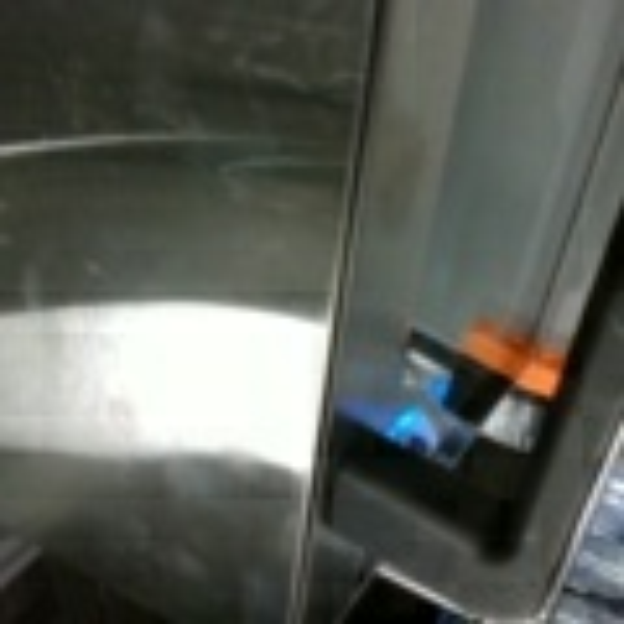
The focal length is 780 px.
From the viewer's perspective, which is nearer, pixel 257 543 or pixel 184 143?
pixel 184 143

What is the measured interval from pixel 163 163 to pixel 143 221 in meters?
0.013

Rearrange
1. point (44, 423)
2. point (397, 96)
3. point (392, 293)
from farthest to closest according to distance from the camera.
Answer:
point (44, 423) > point (392, 293) > point (397, 96)

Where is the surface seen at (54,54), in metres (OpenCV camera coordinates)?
(-0.046, -0.046, 0.129)

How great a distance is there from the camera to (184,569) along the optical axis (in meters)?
0.190

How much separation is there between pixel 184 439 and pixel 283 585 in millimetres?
40

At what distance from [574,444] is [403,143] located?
0.055 meters

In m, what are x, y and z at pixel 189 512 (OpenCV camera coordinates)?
(-0.033, 0.040, 0.178)

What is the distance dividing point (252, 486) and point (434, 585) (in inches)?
1.64

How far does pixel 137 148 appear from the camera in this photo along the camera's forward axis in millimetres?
131

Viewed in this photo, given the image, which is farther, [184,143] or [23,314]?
[23,314]

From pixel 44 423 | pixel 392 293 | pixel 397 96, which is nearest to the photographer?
pixel 397 96

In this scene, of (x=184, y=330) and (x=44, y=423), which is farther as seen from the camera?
(x=44, y=423)

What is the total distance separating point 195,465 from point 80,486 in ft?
0.135

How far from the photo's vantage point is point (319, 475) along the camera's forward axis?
0.515 feet

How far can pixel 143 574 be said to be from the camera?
199mm

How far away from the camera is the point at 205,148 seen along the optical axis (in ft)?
0.410

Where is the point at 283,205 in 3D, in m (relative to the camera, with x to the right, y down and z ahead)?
(-0.008, -0.021, 0.124)

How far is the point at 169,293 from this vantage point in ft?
0.476

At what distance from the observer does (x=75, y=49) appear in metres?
0.127

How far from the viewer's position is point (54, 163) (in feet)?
0.464

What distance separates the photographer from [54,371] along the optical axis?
174 millimetres
